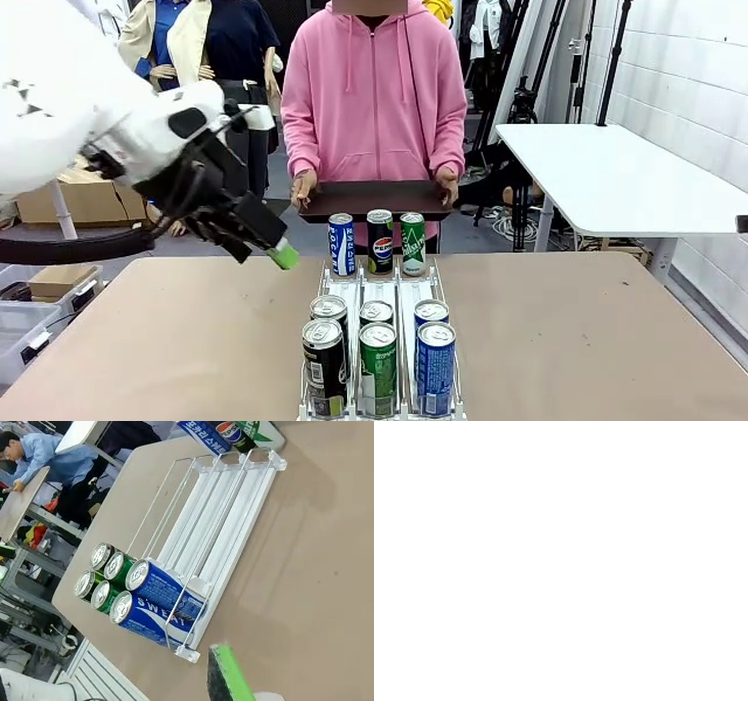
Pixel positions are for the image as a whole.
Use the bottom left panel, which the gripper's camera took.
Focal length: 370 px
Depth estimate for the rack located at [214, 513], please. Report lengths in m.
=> 0.718m
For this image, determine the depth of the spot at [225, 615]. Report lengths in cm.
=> 58.2cm
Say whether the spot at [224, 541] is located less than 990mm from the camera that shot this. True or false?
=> true
